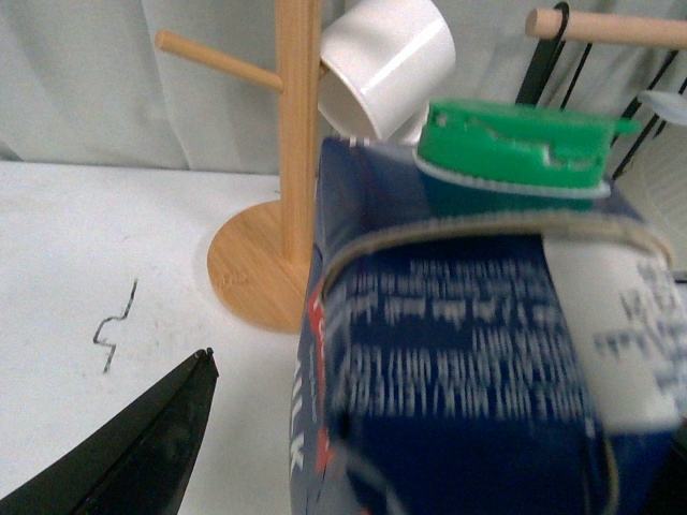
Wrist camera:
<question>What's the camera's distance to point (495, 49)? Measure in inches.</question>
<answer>Roughly 11.3 inches</answer>
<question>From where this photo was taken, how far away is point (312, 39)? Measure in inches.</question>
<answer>Roughly 7.6 inches</answer>
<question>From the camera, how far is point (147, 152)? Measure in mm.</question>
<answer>Roughly 357 millimeters</answer>
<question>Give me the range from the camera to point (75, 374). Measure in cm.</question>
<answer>Roughly 24.6 centimeters</answer>
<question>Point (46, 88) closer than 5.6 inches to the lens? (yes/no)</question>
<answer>No</answer>
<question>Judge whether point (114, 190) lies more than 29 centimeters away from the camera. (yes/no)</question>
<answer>Yes</answer>
